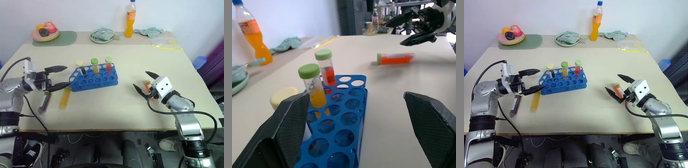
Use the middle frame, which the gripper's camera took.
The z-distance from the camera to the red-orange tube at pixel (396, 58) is 42.6 centimetres.
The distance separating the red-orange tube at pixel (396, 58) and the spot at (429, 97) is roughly 37.7 centimetres.
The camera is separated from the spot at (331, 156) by 16.7 centimetres.
